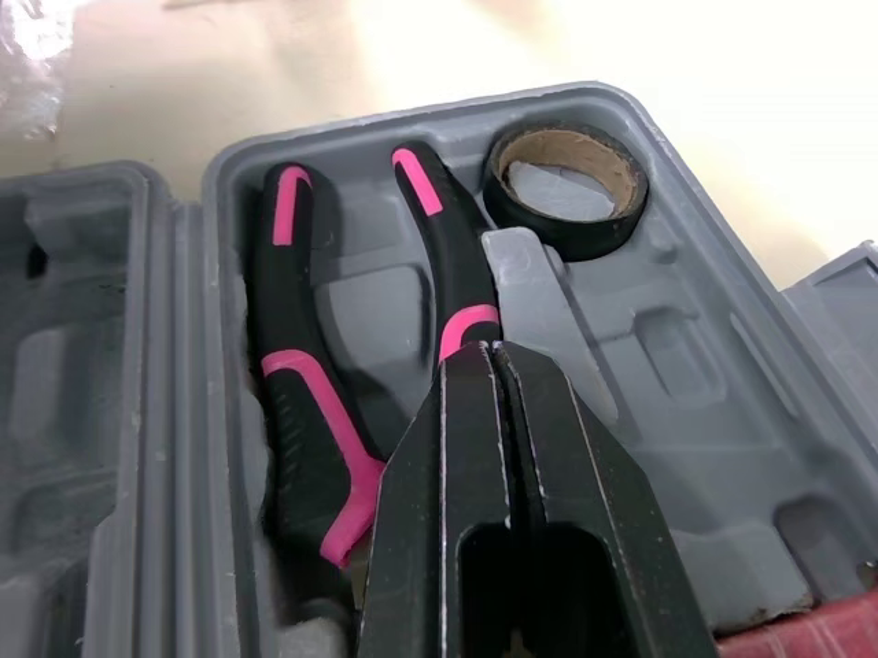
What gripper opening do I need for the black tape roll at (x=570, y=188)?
The black tape roll at (x=570, y=188): about 4.0 cm.
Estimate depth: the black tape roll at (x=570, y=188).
I'd estimate 13.5 cm.
